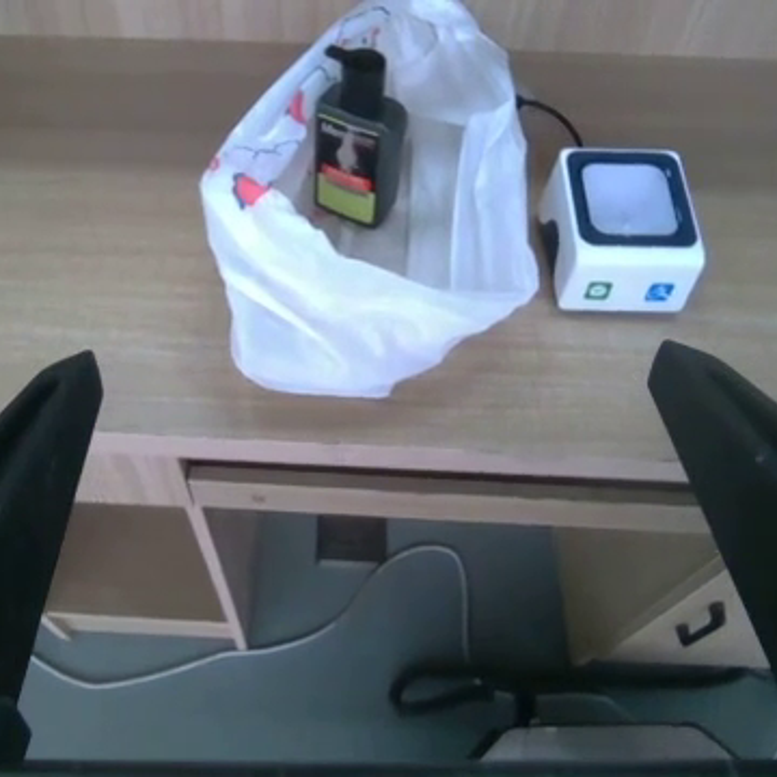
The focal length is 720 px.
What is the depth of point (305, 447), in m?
0.483
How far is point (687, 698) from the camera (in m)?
1.084
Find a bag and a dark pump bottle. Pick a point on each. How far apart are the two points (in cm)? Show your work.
Bag: pixel (357, 301), depth ~ 43.9 cm
Dark pump bottle: pixel (361, 117), depth ~ 51.8 cm
Gap in the image plane ~ 14.4 cm
Depth gap = 51.8 - 43.9 = 7.9 cm
Total distance = sqrt(gap in the image plane**2 + depth gap**2) = sqrt(14.4**2 + 7.9**2) = 16.4 cm
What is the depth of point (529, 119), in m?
0.680
